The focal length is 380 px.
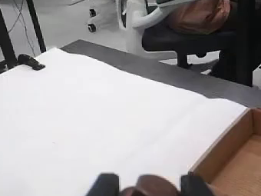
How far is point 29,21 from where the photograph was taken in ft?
10.545

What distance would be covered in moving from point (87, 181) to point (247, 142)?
219 millimetres

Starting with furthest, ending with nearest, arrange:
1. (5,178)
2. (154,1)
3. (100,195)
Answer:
(154,1) → (5,178) → (100,195)

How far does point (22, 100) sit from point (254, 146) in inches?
16.22

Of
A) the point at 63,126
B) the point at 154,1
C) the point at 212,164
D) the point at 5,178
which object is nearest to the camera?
the point at 212,164

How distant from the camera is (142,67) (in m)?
0.745

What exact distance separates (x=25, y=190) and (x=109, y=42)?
2288 mm

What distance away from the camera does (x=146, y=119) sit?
58.6 cm

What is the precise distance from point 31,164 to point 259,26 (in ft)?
4.057

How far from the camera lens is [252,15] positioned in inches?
55.03

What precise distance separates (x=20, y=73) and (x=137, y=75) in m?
0.242

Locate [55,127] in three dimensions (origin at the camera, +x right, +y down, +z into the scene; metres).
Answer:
(-0.118, 0.046, 0.601)

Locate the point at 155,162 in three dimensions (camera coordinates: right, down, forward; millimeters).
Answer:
(33, 85, 496)

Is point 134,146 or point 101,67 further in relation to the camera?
point 101,67

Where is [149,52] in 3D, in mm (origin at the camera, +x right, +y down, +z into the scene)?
(83, -200, 1656)

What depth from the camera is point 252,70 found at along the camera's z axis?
153.8 centimetres

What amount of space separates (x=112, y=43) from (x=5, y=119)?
2.101 meters

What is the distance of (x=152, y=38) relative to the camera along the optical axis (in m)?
1.624

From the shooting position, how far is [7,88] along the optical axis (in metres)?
0.733

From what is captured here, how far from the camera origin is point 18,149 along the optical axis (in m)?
0.563

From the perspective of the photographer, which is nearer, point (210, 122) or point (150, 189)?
point (150, 189)

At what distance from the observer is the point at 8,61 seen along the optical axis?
2277mm

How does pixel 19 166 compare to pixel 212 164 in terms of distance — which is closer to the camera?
pixel 212 164
